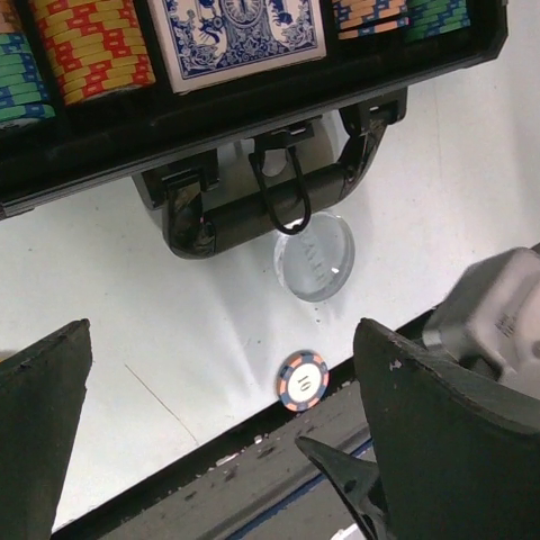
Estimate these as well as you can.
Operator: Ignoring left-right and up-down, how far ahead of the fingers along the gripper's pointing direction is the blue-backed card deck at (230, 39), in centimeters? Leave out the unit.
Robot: 14.6
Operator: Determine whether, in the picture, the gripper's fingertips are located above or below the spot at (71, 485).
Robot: above
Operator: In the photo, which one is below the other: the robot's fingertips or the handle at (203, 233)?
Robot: the robot's fingertips
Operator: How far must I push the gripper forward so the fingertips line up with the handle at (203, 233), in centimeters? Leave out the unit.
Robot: 8.9
